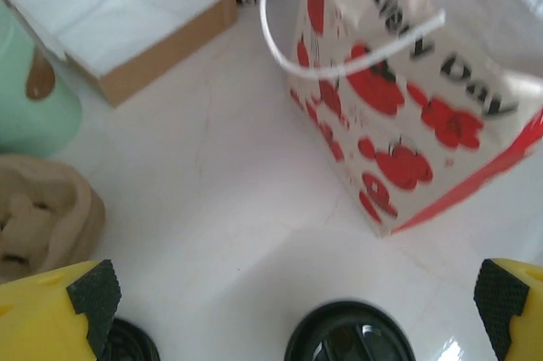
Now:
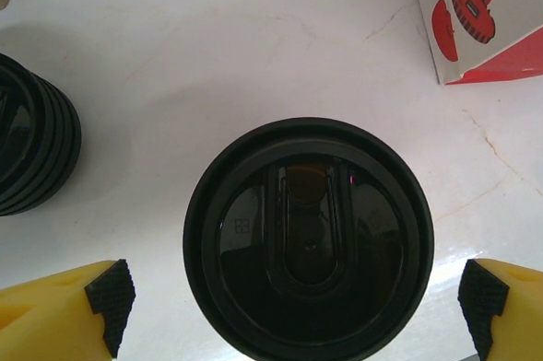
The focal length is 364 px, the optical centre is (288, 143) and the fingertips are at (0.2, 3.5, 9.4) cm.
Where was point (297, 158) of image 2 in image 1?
[333, 331]
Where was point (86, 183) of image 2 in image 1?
out of view
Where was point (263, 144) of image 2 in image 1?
[312, 330]
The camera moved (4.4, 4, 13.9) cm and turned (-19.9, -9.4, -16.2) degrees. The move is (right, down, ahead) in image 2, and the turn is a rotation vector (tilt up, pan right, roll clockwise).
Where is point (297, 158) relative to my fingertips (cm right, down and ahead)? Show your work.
Same point in image 1: (333, 331)
Lens distortion: small
Without the rotation = (333, 331) rotated by (19.9, 9.4, 16.2) degrees = (353, 206)
Disparity in x = 353 - 297 = 56 px
Pixels from centre = 353 - 288 = 65 px
Depth = (focal length * move right - pixels from centre * move ahead) / disparity = (364 * 4.4 - 65 * 13.9) / 56 = (1601.6 - 903.5) / 56 = 698.1 / 56 = 12.5 cm
Right of the camera = (x - centre x) * depth / focal length = (297 - 288) * 12.5 / 364 = 0.3 cm
Down from the camera = (y - centre y) * depth / focal length = (158 - 143) * 12.5 / 364 = 0.5 cm
From the fingertips = (right, down, depth) - fingertips = (0.3, 0.5, 12.5) - (0.2, 3.5, 9.4) = (0.1, -3.0, 3.1) cm
Between the fingers? no
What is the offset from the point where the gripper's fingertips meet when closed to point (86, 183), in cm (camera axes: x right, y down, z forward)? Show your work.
Same point in image 1: out of view, so can't triangulate
Depth ~ 23.7 cm
Right of the camera ~ -13.3 cm
Down from the camera ~ 2.7 cm
From the fingertips = (right, down, depth) - fingertips = (-13.3, 2.7, 23.7) - (0.2, 3.5, 9.4) = (-13.5, -0.8, 14.3) cm
Between the fingers? no
